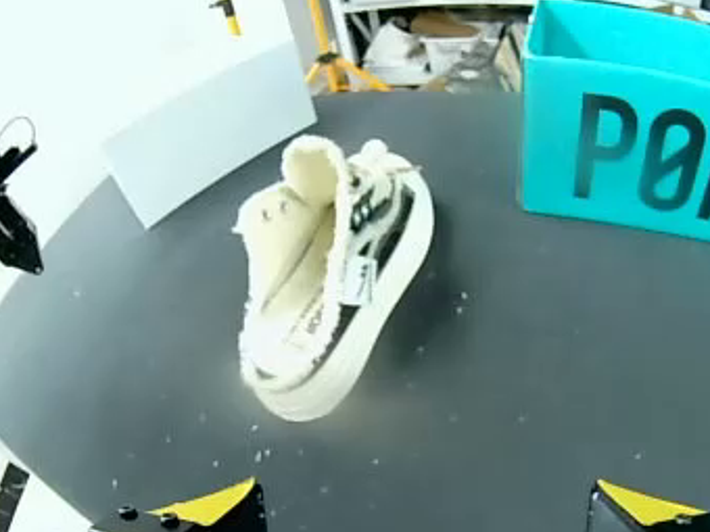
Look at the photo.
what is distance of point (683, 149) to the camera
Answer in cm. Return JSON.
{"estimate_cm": 27.4}
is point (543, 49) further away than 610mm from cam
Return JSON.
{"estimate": false}
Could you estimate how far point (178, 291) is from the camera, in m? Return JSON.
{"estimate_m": 0.434}
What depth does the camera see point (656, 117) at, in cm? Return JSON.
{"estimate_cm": 27.1}
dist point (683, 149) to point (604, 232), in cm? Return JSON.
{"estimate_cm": 11.0}
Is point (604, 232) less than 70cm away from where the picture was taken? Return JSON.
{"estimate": true}
